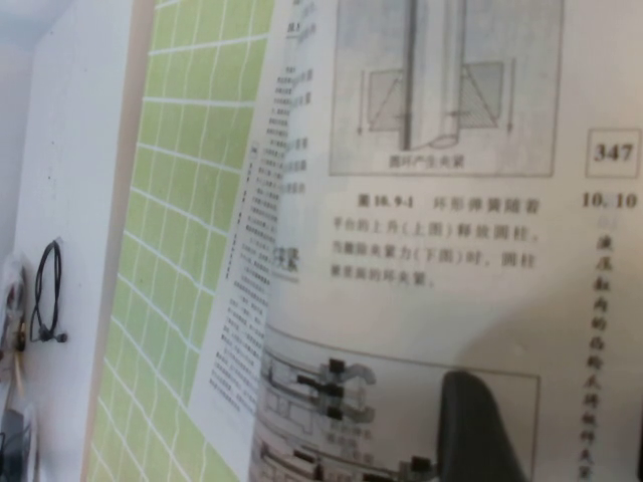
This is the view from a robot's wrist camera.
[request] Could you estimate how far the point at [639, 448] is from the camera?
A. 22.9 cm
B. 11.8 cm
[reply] B.
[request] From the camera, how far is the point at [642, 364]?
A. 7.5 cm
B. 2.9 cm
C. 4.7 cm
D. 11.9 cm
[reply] D.
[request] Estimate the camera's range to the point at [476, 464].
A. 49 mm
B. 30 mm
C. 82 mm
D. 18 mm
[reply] C.
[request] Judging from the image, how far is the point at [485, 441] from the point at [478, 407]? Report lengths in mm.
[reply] 10 mm.
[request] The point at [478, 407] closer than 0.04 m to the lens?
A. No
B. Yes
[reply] A.
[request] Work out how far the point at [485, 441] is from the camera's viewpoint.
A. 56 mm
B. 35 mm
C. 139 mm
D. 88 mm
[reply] D.
